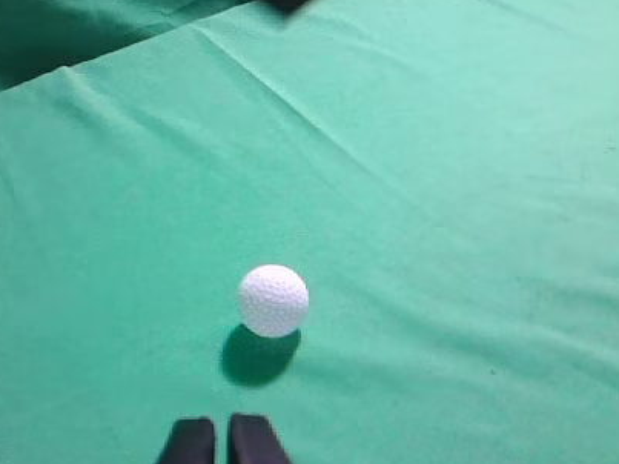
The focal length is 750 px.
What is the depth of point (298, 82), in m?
0.629
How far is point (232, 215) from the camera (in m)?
0.514
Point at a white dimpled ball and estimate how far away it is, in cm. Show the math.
Pixel: (274, 297)
Edge pixels: (274, 265), (274, 337)
Size in pixels = 337 − 265 = 72 px
Actual size ≈ 3.9 cm
Depth = focal length × actual size ÷ size in pixels = 750 × 3.9 ÷ 72 = 40.6 cm
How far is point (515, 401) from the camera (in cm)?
37.6
